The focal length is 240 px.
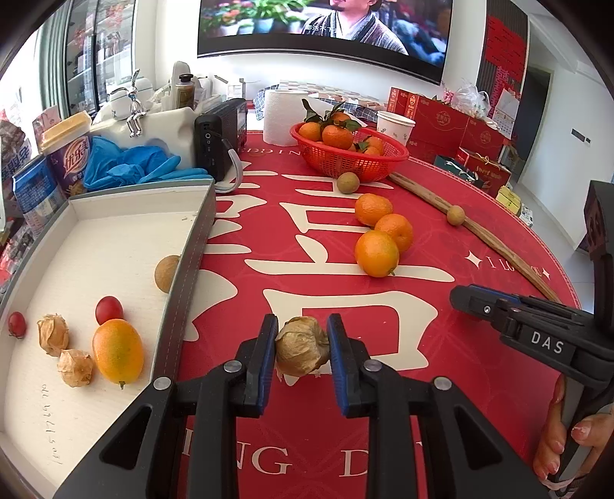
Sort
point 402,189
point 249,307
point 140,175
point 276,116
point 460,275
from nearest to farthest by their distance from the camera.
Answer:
point 249,307, point 460,275, point 140,175, point 402,189, point 276,116

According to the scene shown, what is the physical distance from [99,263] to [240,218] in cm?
14.8

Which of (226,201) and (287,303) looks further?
(226,201)

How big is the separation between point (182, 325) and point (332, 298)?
0.104m

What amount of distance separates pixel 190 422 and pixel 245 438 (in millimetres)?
30

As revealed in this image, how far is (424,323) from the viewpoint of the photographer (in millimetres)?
157

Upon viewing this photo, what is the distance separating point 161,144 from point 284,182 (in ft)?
0.539

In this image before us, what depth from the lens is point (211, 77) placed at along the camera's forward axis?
1.284 m

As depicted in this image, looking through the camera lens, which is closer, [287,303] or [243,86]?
[287,303]

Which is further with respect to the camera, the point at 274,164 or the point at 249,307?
the point at 274,164

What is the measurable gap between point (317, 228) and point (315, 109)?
26.3 centimetres

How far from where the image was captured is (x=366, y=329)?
0.151 metres

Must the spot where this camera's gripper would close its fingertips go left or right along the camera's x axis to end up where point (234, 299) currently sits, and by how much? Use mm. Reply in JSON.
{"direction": "left", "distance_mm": 47}

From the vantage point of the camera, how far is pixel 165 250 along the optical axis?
0.586 ft

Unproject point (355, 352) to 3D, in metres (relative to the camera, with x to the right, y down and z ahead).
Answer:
(0.022, 0.036, 0.087)

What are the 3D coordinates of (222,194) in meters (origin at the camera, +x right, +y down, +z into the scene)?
(-0.090, -0.078, 0.253)

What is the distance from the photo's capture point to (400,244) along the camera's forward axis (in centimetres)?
18.6

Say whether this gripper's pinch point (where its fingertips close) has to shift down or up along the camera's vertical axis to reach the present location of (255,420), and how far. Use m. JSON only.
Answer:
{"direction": "down", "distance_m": 0.051}

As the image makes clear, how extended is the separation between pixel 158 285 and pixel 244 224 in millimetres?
103

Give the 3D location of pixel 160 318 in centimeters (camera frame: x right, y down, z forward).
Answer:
(-9.5, 3.8, 13.6)

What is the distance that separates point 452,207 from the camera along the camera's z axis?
24.6 cm

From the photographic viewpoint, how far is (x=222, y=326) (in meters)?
0.144

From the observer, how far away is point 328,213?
0.786 feet

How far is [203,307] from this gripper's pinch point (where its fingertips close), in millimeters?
71

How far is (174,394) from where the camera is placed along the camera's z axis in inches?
2.47

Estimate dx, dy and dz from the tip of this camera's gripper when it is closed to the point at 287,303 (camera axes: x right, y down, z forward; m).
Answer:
(-0.009, -0.007, 0.032)

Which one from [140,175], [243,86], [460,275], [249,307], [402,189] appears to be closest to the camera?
[249,307]
